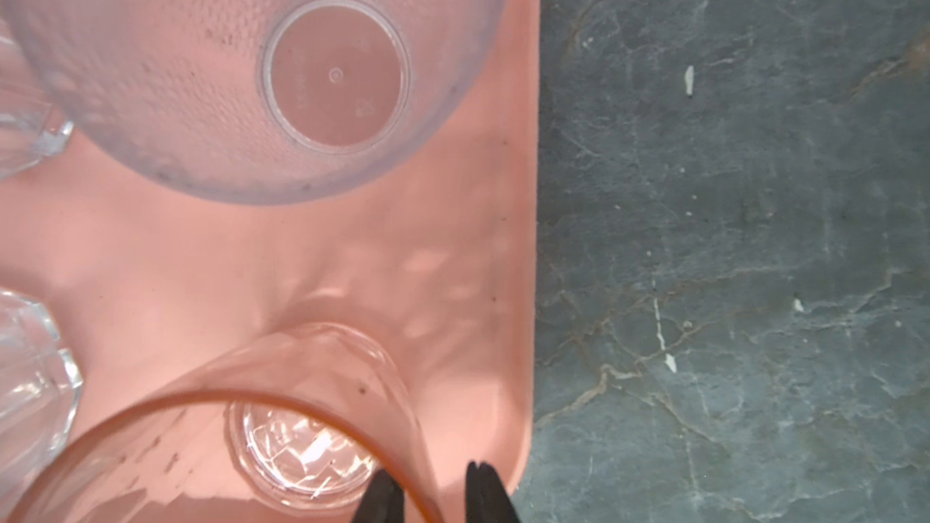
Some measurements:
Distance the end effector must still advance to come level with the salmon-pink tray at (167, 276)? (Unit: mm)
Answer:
62
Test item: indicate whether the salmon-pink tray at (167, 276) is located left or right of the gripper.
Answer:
left
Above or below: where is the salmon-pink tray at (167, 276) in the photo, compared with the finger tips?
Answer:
above
